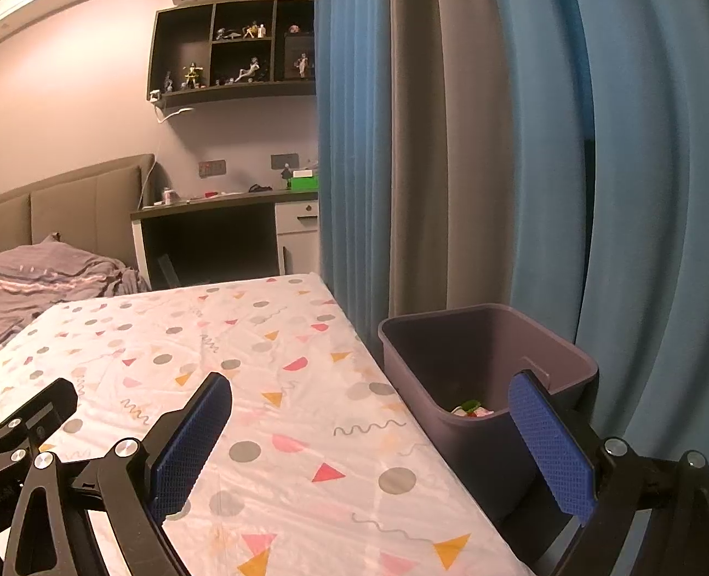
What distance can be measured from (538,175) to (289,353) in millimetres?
427

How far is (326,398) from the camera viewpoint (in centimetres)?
37.0

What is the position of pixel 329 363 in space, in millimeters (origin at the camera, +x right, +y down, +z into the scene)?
(-33, 100, 442)

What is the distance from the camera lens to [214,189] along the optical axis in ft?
6.214

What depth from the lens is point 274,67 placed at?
5.017 ft

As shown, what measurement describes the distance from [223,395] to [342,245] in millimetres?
1080

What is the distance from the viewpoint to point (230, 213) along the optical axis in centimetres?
160.7

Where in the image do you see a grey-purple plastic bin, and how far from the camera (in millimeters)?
[485,359], 530 millimeters

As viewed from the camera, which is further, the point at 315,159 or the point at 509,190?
the point at 315,159

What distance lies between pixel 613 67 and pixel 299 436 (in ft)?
1.725

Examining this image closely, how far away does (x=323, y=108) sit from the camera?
125.8 cm

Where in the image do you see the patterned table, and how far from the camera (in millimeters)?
[261, 364], 440 millimeters

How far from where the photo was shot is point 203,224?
64.79 inches

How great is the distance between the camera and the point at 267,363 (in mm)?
443

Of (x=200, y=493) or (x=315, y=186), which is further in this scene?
(x=315, y=186)

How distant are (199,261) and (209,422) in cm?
183.4

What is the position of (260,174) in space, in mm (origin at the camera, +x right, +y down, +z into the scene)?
(-583, -696, 1952)

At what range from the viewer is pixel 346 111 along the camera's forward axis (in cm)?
95.9

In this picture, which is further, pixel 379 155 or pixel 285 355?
pixel 379 155
